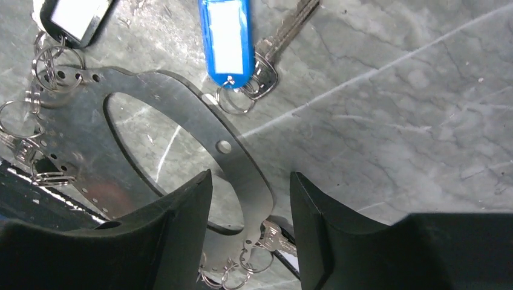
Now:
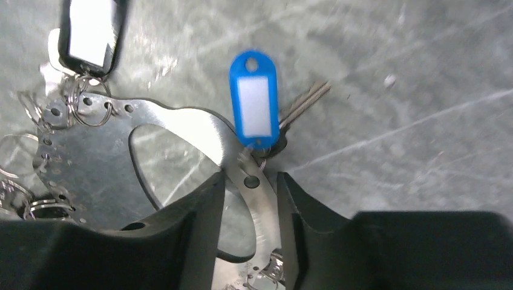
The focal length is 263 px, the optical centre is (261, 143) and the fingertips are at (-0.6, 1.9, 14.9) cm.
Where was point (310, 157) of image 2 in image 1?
[309, 96]
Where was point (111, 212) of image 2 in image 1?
[105, 182]
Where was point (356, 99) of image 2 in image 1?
[355, 12]
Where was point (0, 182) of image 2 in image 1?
[20, 144]
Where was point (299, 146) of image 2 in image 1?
[294, 82]
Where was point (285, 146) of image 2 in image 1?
[276, 83]
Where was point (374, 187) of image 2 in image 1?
[393, 131]
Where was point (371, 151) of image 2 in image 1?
[384, 82]
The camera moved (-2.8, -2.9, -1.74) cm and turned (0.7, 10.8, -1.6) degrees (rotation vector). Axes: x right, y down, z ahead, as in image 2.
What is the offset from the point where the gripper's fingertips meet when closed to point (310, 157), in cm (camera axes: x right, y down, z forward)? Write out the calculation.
In image 1: (309, 96)
Lens distortion: small
Corrected for the turn = (309, 96) rotated by (-0.7, -10.8, 1.6) degrees = (260, 101)
Parallax in y = 101 - 157 = -56 px
Pixels from centre = 101 - 143 = -42 px
Depth = (focal length · move down - pixels from centre · move ahead) / parallax = (263 · (-2.9) - (-42) · (-1.74)) / (-56) = (-762.7 - 73.08) / (-56) = -835.78 / (-56) = 14.9 cm
Right of the camera = (x - centre x) · depth / focal length = (310 - 261) · 14.9 / 263 = 2.8 cm
Down from the camera = (y - centre y) · depth / focal length = (157 - 143) · 14.9 / 263 = 0.8 cm
From the fingertips = (right, down, depth) - fingertips = (2.8, 0.8, 14.9) - (-0.6, 1.9, 14.9) = (3.4, -1.1, 0.0) cm
Is that point where the fingertips would close? maybe
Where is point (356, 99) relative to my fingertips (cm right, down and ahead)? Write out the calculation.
In image 1: (355, 12)
Lens distortion: small
Corrected for the turn = (355, 12) rotated by (-0.7, -10.8, 1.6) degrees = (305, 24)
Parallax in y = 24 - 99 = -75 px
Pixels from centre = 24 - 143 = -119 px
Depth = (focal length · move down - pixels from centre · move ahead) / parallax = (263 · (-2.9) - (-119) · (-1.74)) / (-75) = (-762.7 - 207.06) / (-75) = -969.76 / (-75) = 12.9 cm
Right of the camera = (x - centre x) · depth / focal length = (356 - 261) · 12.9 / 263 = 4.7 cm
Down from the camera = (y - centre y) · depth / focal length = (99 - 143) · 12.9 / 263 = -2.2 cm
From the fingertips = (right, down, depth) - fingertips = (4.7, -2.2, 12.9) - (-0.6, 1.9, 14.9) = (5.3, -4.1, -2.0) cm
Is that point where the fingertips would close? no
